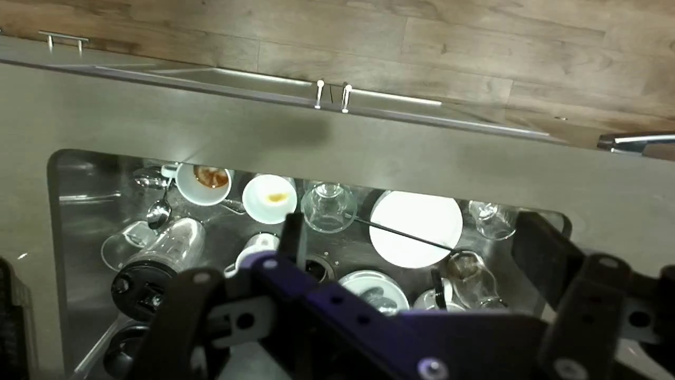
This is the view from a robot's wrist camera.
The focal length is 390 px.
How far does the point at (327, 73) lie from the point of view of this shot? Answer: Approximately 145.6 centimeters.
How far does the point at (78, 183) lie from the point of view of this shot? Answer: Approximately 58.6 centimeters.
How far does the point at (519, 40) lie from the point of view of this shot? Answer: Approximately 144.5 centimeters.
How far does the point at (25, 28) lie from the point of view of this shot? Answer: Approximately 135.5 centimeters.
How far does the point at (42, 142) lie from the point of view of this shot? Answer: Approximately 49.1 centimeters.
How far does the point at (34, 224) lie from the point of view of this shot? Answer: Approximately 52.5 centimeters.
